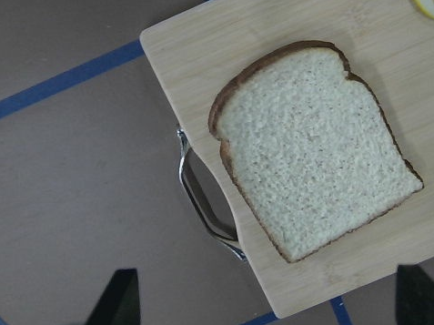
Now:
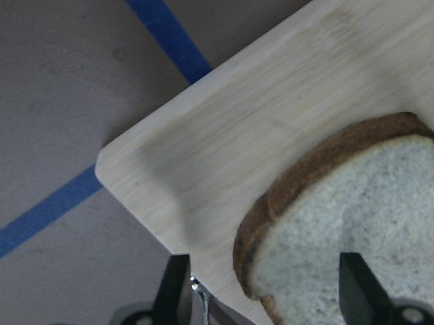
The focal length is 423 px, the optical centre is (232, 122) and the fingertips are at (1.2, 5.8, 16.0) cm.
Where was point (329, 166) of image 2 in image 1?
[277, 56]
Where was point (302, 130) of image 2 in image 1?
[266, 39]
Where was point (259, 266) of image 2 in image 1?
[224, 116]
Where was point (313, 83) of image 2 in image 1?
[277, 10]
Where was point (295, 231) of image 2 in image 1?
[250, 98]
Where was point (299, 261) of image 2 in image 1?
[249, 121]
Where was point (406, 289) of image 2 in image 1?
[313, 162]
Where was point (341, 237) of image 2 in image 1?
[277, 110]
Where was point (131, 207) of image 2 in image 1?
[154, 65]
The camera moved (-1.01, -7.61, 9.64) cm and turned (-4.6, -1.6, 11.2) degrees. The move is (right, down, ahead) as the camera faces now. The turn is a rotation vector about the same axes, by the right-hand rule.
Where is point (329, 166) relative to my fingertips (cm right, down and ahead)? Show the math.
In image 1: (277, 56)
Lens distortion: small
Without the rotation = (277, 56) rotated by (4.6, 1.6, -11.2) degrees = (272, 12)
Parallax in y = 12 - 166 = -154 px
Pixels from centre = 12 - 122 = -110 px
Depth = (focal length · move down - pixels from centre · move ahead) / parallax = (423 · (-7.61) - (-110) · 9.64) / (-154) = (-3219.03 - (-1060.4)) / (-154) = -2158.63 / (-154) = 14.0 cm
Right of the camera = (x - centre x) · depth / focal length = (329 - 232) · 14.0 / 423 = 3.2 cm
Down from the camera = (y - centre y) · depth / focal length = (166 - 122) · 14.0 / 423 = 1.5 cm
Offset = (right, down, depth) - fingertips = (3.2, 1.5, 14.0) - (1.2, 5.8, 16.0) = (2.0, -4.3, -2.0) cm
Is that point where the fingertips would close? no
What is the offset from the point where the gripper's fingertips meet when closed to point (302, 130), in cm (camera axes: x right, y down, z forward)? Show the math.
In image 1: (266, 39)
Lens distortion: small
Without the rotation = (266, 39) rotated by (4.6, 1.6, -11.2) degrees = (258, -3)
Parallax in y = -3 - 130 = -133 px
Pixels from centre = -3 - 122 = -125 px
Depth = (focal length · move down - pixels from centre · move ahead) / parallax = (423 · (-7.61) - (-125) · 9.64) / (-133) = (-3219.03 - (-1205)) / (-133) = -2014.03 / (-133) = 15.1 cm
Right of the camera = (x - centre x) · depth / focal length = (302 - 232) · 15.1 / 423 = 2.5 cm
Down from the camera = (y - centre y) · depth / focal length = (130 - 122) · 15.1 / 423 = 0.3 cm
Offset = (right, down, depth) - fingertips = (2.5, 0.3, 15.1) - (1.2, 5.8, 16.0) = (1.3, -5.5, -0.9) cm
Is that point where the fingertips would close? no
